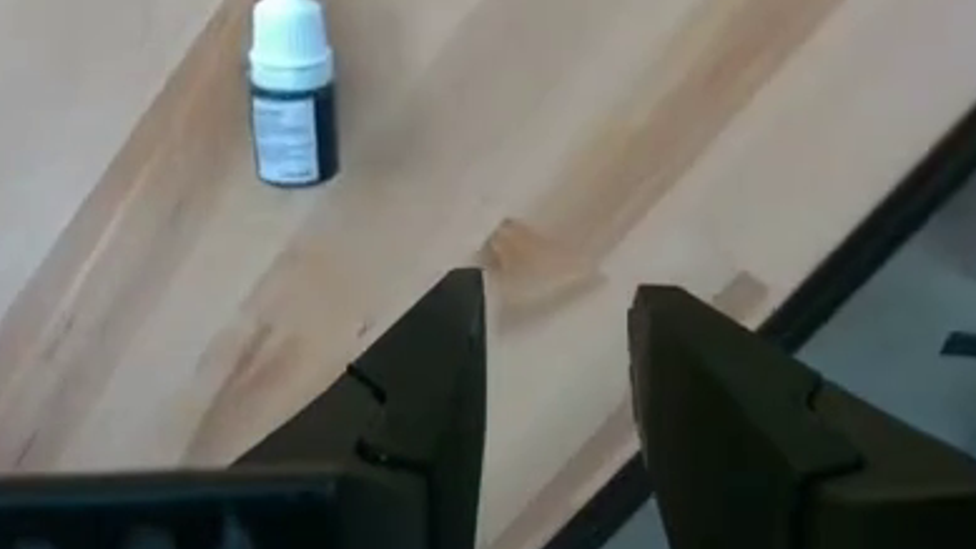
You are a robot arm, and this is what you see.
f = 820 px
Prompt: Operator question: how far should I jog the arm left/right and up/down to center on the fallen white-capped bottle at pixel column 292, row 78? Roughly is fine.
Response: 5 cm left, 1 cm up

